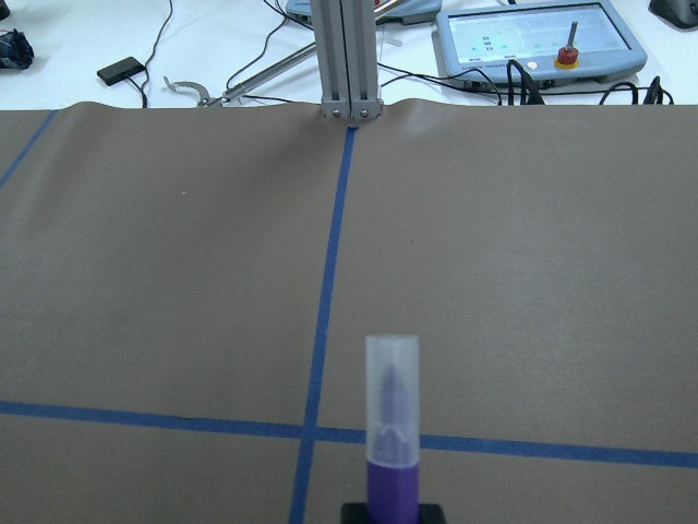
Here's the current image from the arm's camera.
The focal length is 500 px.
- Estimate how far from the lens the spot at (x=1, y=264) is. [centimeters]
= 49.5
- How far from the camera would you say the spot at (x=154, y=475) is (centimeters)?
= 35.4
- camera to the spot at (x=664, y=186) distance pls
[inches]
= 19.3
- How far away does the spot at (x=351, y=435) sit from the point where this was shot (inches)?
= 14.2
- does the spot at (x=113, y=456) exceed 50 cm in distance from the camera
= no
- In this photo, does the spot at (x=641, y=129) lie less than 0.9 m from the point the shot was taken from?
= yes
